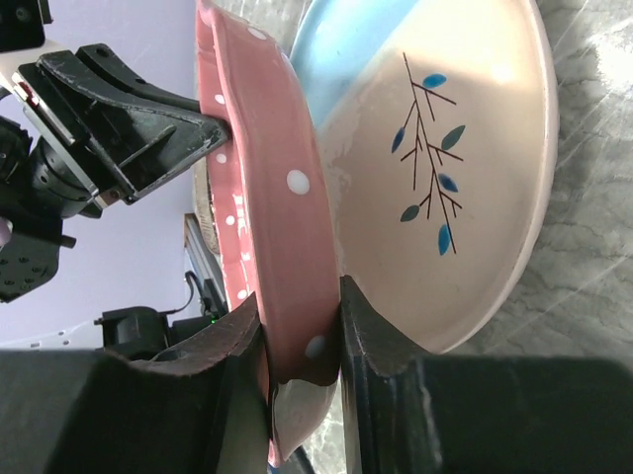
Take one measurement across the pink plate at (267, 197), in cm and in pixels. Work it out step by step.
Real span ≈ 12.7 cm
Opposite edges: (242, 20), (306, 436)
Span in pixels = √((306 - 242)² + (436 - 20)²) = 421 px
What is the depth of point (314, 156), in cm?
11.1
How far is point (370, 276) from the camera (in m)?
0.206
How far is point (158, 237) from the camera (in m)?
0.747
